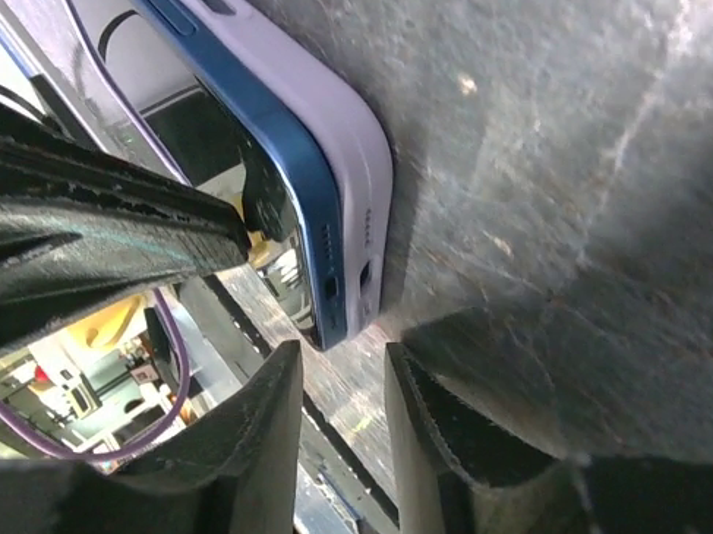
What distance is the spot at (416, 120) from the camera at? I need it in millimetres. 91 mm
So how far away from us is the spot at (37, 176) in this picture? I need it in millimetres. 107 mm
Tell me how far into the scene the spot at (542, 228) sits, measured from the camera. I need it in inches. 3.2 in
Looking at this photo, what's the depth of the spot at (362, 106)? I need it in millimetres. 98 mm
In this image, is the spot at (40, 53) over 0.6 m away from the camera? nope
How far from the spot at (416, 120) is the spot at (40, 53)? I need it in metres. 0.388 m
